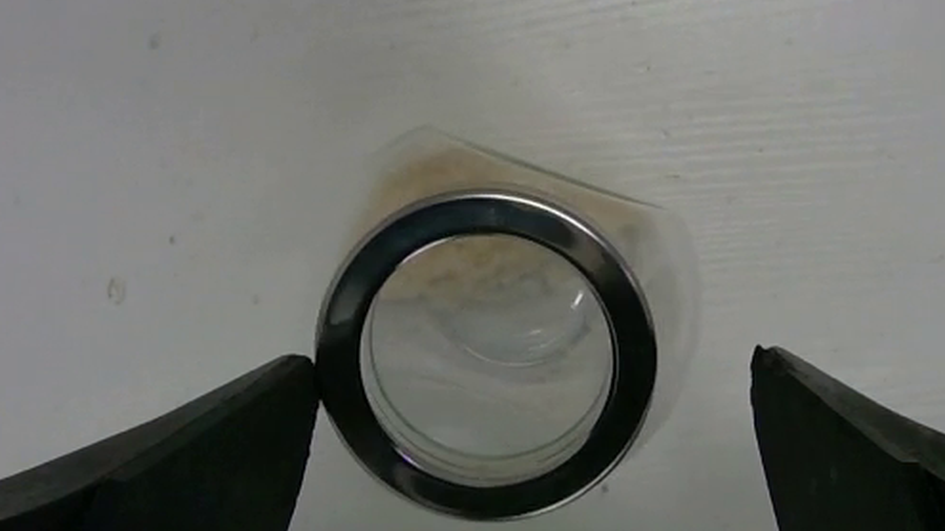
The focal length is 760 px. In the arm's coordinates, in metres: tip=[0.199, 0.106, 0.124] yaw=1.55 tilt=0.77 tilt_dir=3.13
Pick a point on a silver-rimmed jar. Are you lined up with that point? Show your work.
Silver-rimmed jar: at (506, 325)
Spot straight below the gripper: (549, 295)
Error right in the image ≈ -0.015 m
Error up in the image ≈ -0.010 m
Image right, in the arm's axes = (cos(yaw), sin(yaw)) = (cos(1.55), sin(1.55)) = (0.021, 1.000)
Image up, in the arm's axes = (-sin(yaw), cos(yaw)) = (-1.000, 0.021)
Move = error right × image right + error up × image up = -0.015 × (0.021, 1.000) + (-0.010) × (-1.000, 0.021) = (0.010, -0.015) m
Target = tip + move = (0.199, 0.106) + (0.010, -0.015) = (0.209, 0.091) m
Length of the move = √(0.010² + (-0.015)²) = 0.018 m
Lined up (within 0.02 m)? 0.018 < 0.02, so yes
